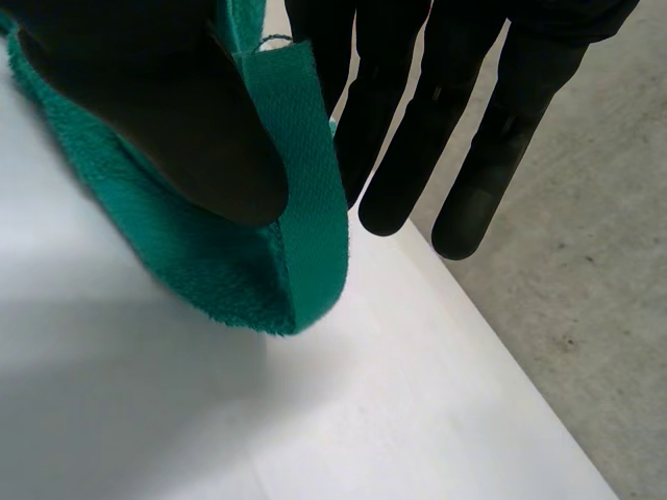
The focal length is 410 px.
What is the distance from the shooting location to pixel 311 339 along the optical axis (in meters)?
0.243

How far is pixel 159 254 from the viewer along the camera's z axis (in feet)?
0.627

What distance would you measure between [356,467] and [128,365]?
11.8cm

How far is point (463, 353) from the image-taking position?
42.9 centimetres

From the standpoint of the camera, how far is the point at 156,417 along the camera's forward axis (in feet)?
0.474

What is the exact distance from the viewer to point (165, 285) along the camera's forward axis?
0.623ft

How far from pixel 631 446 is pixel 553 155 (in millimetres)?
404

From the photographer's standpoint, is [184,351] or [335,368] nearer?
[184,351]

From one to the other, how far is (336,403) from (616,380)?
19.76 inches

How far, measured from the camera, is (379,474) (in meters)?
0.207

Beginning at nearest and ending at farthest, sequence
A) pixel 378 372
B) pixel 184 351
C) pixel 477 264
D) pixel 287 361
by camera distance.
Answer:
pixel 184 351 < pixel 287 361 < pixel 378 372 < pixel 477 264

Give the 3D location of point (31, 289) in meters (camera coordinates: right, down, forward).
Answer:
(-0.105, 0.015, 0.143)

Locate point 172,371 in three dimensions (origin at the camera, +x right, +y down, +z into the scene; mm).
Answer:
(-62, 49, 161)

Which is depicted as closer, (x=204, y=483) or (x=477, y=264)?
(x=204, y=483)

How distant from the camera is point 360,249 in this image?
0.407 meters

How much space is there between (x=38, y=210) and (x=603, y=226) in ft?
2.086

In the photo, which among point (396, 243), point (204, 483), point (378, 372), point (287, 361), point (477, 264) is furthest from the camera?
point (477, 264)

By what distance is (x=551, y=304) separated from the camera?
0.587 meters

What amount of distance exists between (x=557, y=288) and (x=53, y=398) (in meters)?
0.617

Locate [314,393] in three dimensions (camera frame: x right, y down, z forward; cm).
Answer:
(-0.8, 7.6, 21.2)

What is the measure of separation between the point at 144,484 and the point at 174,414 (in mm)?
26

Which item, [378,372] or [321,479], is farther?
[378,372]

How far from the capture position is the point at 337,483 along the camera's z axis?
0.182 metres
